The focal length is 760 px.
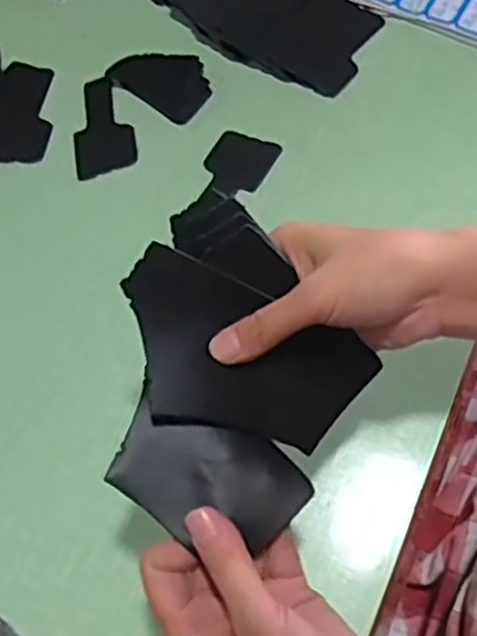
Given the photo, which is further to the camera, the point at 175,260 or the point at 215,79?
the point at 215,79

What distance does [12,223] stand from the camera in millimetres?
541

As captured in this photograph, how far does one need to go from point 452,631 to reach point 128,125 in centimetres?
40.0

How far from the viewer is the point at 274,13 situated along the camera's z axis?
580 millimetres

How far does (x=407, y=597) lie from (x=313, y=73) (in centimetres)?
36.8

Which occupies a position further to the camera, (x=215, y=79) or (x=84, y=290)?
(x=215, y=79)

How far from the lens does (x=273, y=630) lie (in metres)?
0.32

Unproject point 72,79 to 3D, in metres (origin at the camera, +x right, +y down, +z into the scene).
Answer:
(-0.127, -0.182, 0.584)

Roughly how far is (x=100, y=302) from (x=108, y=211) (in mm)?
76

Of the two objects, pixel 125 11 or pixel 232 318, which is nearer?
pixel 232 318

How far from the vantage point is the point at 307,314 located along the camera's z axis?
35.4cm

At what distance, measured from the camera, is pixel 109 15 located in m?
0.61

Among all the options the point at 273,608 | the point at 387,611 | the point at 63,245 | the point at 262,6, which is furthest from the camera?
the point at 262,6

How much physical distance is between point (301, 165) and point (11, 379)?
0.24 meters

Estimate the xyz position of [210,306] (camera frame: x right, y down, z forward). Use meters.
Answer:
(-0.013, -0.006, 0.370)

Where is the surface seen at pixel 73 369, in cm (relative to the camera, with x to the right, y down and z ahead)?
(-10.4, 3.2, 48.7)

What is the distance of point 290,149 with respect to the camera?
0.55m

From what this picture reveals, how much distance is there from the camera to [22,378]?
491 millimetres

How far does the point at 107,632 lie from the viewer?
17.16 inches

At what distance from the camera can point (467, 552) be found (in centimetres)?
41.1

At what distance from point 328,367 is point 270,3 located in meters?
0.34

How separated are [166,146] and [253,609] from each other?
0.34 metres

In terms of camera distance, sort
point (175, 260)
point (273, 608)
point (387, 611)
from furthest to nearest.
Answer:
point (387, 611) → point (175, 260) → point (273, 608)
